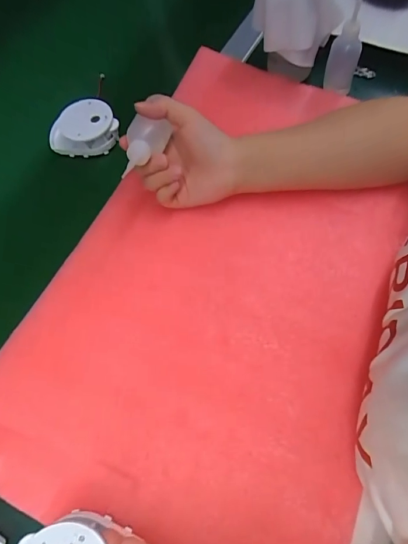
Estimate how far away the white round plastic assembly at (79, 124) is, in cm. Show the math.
Edge pixels: (50, 128), (118, 128)
True size ≈ 8.2 cm
Size in pixels = 118 − 50 = 68 px
Focal length ≈ 360 px
Distance from the camera = focal length × true size / size in pixels = 360 × 8.2 / 68 = 43.4 cm
